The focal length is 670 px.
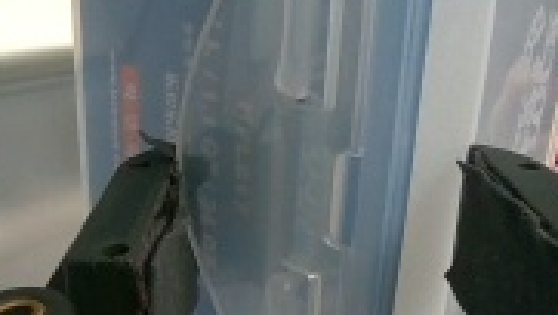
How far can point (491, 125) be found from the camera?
142mm

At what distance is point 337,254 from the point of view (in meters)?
0.098

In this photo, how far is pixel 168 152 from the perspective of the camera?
12.0 cm

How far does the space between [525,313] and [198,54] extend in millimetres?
60

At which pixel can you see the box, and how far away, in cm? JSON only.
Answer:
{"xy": [352, 118], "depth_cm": 9.3}

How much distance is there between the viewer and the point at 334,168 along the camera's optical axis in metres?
0.095

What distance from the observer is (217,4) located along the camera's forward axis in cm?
10.0

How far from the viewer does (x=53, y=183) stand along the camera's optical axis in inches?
9.42

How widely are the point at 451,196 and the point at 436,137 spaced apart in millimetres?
19

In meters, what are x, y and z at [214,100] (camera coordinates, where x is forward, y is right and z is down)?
(0.105, -0.010, -0.009)

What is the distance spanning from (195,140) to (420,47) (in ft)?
0.131

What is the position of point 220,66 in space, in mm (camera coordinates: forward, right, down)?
(102, -9, -14)

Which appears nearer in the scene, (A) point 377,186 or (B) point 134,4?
(A) point 377,186

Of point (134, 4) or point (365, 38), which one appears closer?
point (365, 38)

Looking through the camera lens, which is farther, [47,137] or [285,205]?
[47,137]

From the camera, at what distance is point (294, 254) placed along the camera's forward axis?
0.102m

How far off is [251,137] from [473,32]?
0.144 feet

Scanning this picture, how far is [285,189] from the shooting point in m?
0.100
